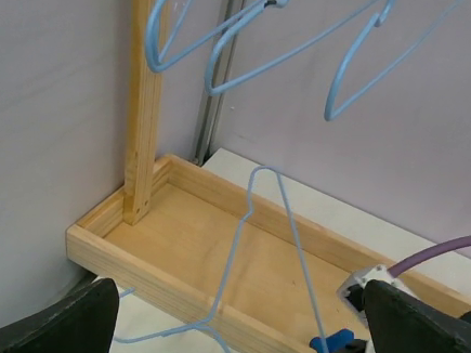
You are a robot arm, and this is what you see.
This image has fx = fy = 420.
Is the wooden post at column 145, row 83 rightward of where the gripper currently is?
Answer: no
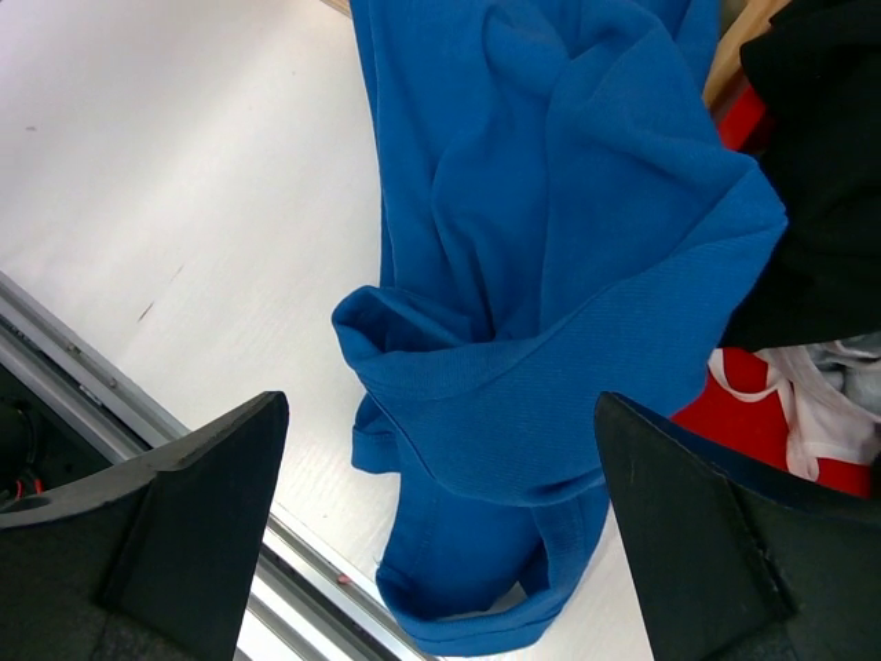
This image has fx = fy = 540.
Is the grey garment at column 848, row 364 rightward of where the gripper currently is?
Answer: yes
